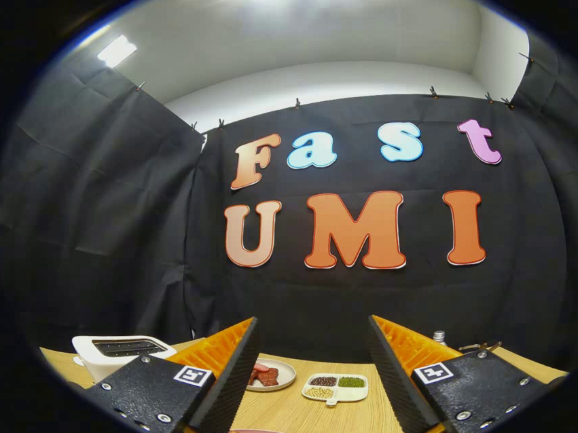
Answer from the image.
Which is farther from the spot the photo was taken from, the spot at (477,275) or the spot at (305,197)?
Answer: spot at (305,197)
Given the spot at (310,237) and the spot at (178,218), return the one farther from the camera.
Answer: spot at (178,218)
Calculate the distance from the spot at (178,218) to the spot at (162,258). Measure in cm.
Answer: 28.9
